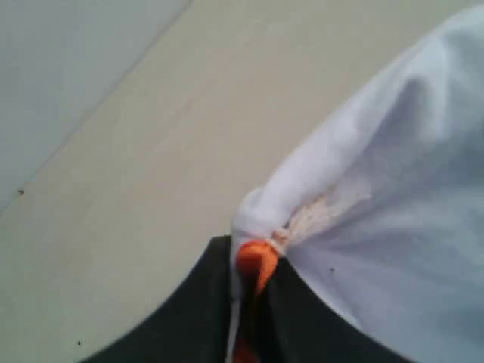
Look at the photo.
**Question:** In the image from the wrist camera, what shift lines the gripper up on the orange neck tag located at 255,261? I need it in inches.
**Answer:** right by 0.1 inches and up by 0.7 inches

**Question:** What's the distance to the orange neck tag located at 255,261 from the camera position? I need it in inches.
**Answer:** 3.6 inches

